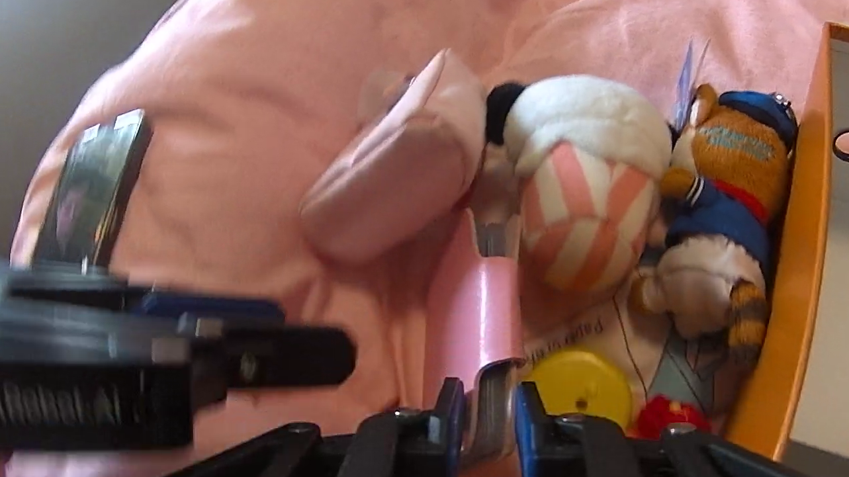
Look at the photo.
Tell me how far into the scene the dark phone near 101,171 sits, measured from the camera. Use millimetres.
181 mm

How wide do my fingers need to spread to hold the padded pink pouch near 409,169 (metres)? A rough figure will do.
0.05 m

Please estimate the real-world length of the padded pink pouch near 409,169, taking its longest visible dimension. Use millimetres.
105 mm

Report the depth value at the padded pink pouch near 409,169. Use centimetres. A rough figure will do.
20 cm

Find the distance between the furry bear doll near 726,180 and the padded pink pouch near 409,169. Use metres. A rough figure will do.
0.14 m

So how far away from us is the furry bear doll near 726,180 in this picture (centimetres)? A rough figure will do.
20 cm

